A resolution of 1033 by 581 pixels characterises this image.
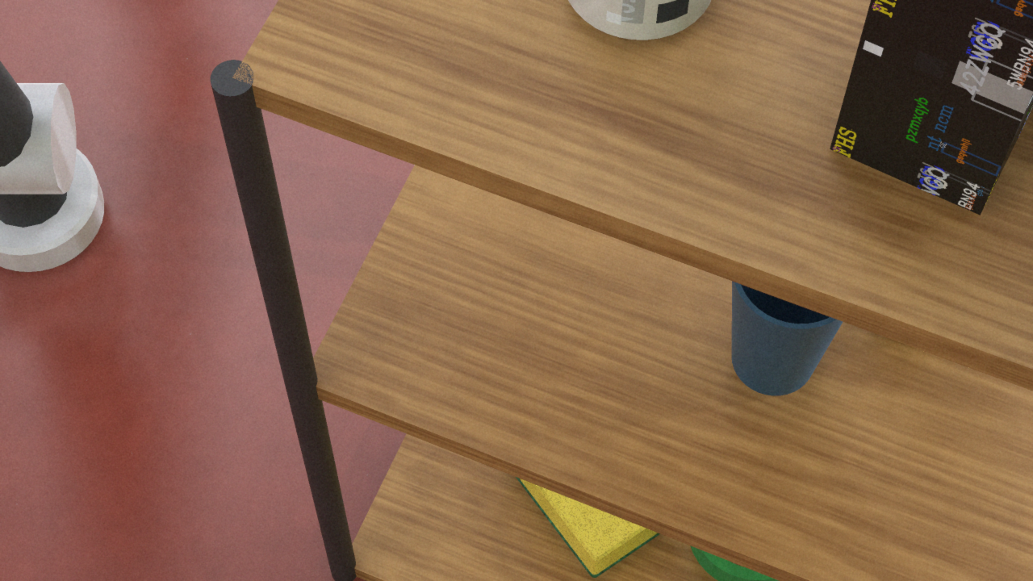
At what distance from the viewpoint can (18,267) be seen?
1.494m

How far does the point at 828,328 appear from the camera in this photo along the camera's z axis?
3.307ft

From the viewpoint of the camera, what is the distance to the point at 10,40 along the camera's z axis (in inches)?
63.30

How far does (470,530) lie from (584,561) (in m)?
0.088

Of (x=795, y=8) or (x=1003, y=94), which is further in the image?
(x=795, y=8)

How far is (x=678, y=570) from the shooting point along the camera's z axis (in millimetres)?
1371

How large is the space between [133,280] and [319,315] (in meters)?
0.151

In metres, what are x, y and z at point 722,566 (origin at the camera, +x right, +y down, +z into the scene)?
(0.146, 0.195, 1.348)

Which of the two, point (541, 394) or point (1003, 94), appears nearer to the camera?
point (1003, 94)

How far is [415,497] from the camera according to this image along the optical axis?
1.397m

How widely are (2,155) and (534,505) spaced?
46.1cm

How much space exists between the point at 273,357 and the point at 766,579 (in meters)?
0.413

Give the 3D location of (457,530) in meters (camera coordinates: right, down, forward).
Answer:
(-0.042, 0.174, 1.385)

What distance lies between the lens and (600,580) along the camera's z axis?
4.488ft

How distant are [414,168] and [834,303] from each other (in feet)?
1.438

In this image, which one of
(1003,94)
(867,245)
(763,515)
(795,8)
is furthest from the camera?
(763,515)

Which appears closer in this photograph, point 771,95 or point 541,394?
point 771,95

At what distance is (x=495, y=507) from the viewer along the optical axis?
139.4 cm

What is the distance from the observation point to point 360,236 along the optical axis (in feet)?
4.986

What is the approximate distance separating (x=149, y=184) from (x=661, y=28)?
802 mm

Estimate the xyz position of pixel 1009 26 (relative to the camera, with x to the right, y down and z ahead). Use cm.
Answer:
(17.9, -9.6, 69.2)

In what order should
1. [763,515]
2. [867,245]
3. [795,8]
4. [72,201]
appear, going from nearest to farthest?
[867,245] < [795,8] < [763,515] < [72,201]

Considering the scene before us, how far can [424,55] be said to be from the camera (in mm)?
835
